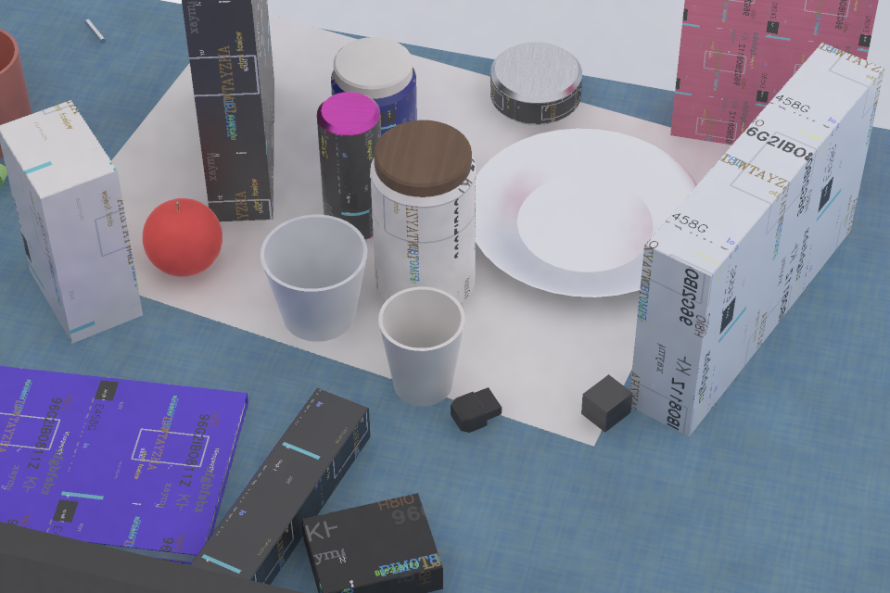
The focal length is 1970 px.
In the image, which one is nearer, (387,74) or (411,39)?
(387,74)

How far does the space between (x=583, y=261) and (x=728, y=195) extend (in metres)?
0.233

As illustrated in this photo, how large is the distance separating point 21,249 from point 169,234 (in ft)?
0.506

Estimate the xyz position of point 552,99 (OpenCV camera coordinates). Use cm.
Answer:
(9.8, -18.0, 179.6)

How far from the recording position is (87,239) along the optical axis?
157.0cm

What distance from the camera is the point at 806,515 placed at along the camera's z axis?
1517mm

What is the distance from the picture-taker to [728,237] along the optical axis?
1458mm

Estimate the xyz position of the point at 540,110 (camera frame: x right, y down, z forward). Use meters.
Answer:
(0.087, -0.170, 1.802)

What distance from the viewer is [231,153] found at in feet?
5.500

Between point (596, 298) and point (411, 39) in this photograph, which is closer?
point (596, 298)

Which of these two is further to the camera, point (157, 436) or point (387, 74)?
point (387, 74)

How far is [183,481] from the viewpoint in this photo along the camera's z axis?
1526 millimetres

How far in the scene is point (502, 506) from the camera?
1525mm

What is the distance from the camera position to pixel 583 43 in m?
2.901

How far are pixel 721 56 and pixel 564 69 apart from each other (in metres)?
0.162

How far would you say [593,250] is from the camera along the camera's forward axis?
170.5cm

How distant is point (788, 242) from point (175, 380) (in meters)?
0.509
